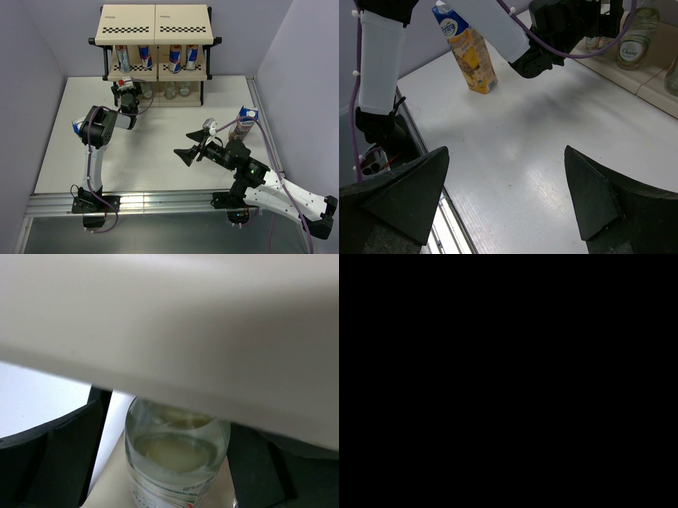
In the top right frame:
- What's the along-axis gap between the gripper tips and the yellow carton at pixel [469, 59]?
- 35.3 cm.
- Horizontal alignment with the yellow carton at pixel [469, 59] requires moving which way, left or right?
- Left.
